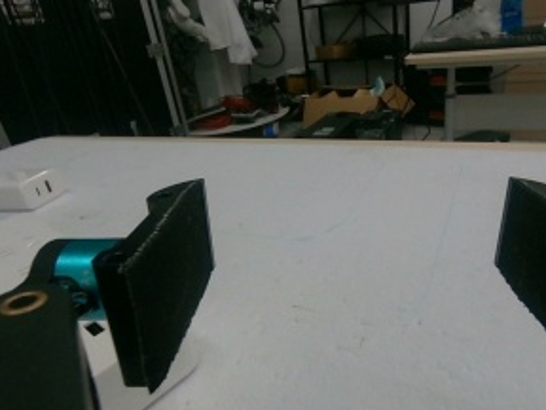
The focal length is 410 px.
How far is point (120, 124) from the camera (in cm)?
149.6
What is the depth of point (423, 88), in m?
2.748
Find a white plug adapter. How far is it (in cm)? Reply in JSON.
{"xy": [21, 190], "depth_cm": 37.5}
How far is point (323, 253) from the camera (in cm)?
26.4
